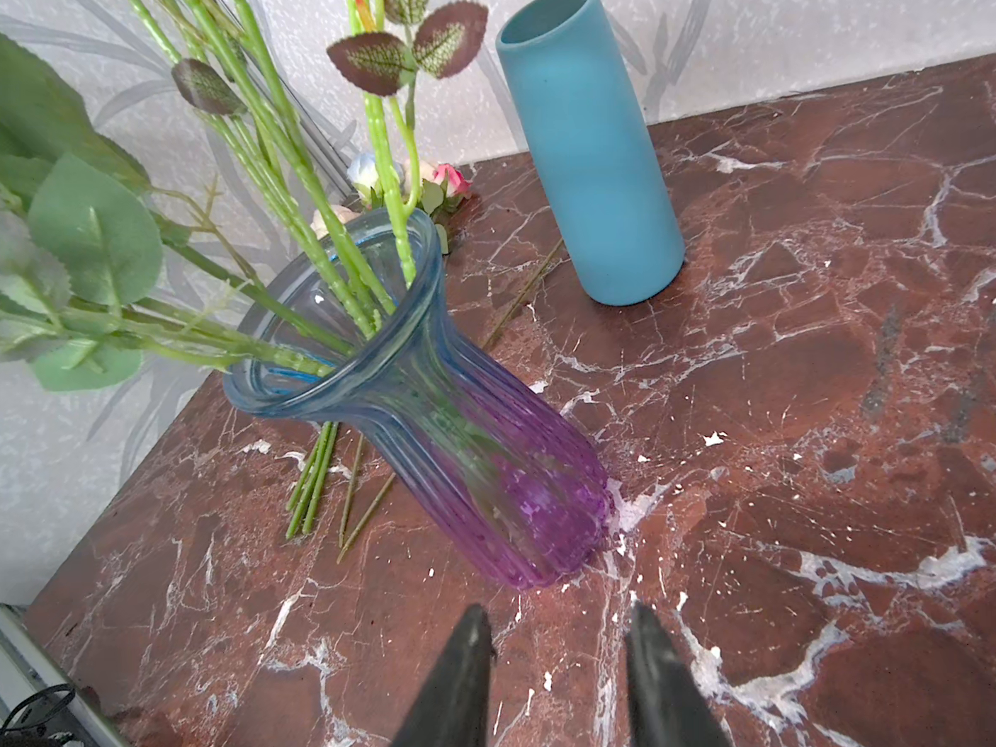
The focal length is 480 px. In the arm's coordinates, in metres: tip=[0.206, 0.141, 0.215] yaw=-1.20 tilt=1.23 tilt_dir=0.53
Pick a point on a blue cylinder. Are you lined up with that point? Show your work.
Blue cylinder: pixel (576, 103)
Going straight down, the gripper lands at: (717, 732)
Offset right in the image ≈ 0.007 m, after correcting for the viewing angle (in raw pixels, the point is left of the landing spot)
Offset up in the image ≈ 0.292 m
Image right, in the arm's axes = (cos(yaw), sin(yaw)) = (cos(-1.20), sin(-1.20)) = (0.362, -0.932)
Image up, in the arm's axes = (-sin(yaw), cos(yaw)) = (0.932, 0.362)
Move = offset right · image right + offset up · image up = 0.007 · (0.362, -0.932) + 0.292 · (0.932, 0.362) = (0.275, 0.099) m
New position = tip + move = (0.206, 0.141) + (0.275, 0.099) = (0.481, 0.240) m
Length of the move = √(0.275² + 0.099²) = 0.292 m
Lined up (within 0.02 m)? 0.292 ≥ 0.02, so no
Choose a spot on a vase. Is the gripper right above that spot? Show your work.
Vase: pixel (392, 386)
Going straight down, the gripper lands at: (717, 732)
Offset right in the image ≈ -0.068 m
Offset up in the image ≈ 0.085 m
Image right, in the arm's axes = (cos(yaw), sin(yaw)) = (cos(-1.20), sin(-1.20)) = (0.362, -0.932)
Image up, in the arm's axes = (-sin(yaw), cos(yaw)) = (0.932, 0.362)
Move = offset right · image right + offset up · image up = -0.068 · (0.362, -0.932) + 0.085 · (0.932, 0.362) = (0.055, 0.094) m
New position = tip + move = (0.206, 0.141) + (0.055, 0.094) = (0.261, 0.235) m
Length of the move = √(0.055² + 0.094²) = 0.109 m
Lined up (within 0.02 m)? 0.109 ≥ 0.02, so no
